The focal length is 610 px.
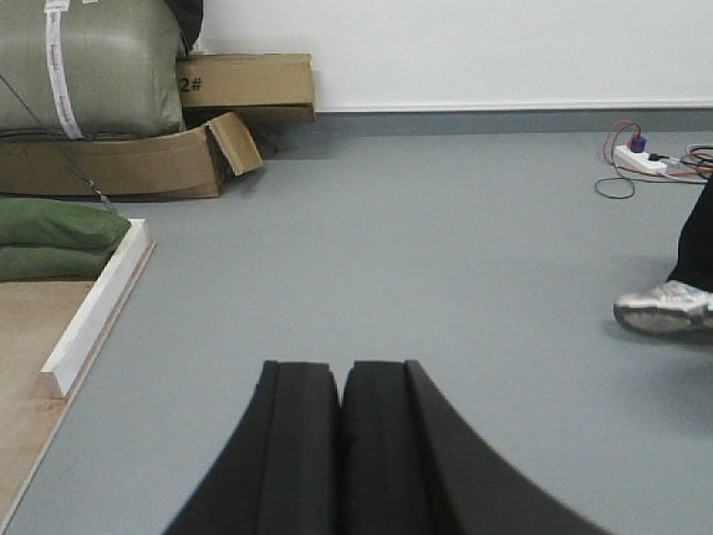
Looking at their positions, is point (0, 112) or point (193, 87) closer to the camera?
point (0, 112)

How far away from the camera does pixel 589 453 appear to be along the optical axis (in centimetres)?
123.5

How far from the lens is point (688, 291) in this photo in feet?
4.824

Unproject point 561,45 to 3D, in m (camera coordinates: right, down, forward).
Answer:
(0.790, -0.858, 2.381)

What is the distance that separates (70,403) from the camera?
1331mm

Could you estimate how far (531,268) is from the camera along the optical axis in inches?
69.48

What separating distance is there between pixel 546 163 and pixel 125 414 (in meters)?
1.737

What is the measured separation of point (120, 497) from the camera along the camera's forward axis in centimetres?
114.8

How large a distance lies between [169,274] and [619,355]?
46.81 inches

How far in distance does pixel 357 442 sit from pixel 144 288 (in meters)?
1.683

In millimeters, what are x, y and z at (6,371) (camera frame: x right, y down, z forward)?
(-792, 235, 1400)

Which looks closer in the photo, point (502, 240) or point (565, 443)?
point (565, 443)

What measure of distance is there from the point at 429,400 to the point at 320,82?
8.123ft

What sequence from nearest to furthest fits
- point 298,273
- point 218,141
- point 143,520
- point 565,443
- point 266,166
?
point 143,520, point 565,443, point 298,273, point 218,141, point 266,166

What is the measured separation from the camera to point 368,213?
6.682 ft

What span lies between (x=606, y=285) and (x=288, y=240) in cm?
91.6

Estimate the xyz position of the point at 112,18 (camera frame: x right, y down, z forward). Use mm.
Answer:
(-765, -784, 1900)

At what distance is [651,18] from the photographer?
2.321 metres

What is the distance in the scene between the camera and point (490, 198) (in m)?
2.112

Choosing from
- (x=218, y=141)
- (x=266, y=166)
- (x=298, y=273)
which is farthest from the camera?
(x=266, y=166)

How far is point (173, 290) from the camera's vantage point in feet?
5.519

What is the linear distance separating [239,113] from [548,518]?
89.39 inches

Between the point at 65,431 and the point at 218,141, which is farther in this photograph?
the point at 218,141
